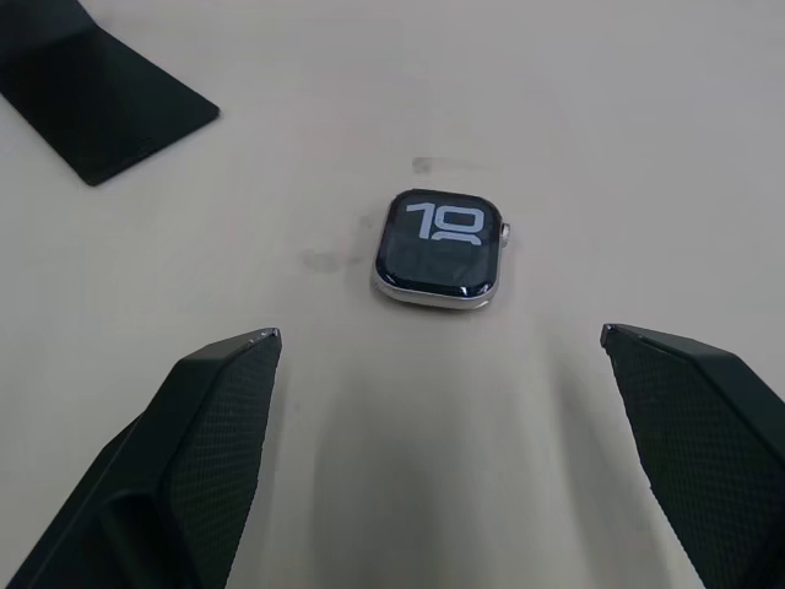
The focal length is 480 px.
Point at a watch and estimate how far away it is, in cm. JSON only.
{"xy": [443, 242], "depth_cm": 13.2}
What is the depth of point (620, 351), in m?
0.098
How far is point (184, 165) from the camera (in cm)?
16.4
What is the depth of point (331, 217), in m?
0.149
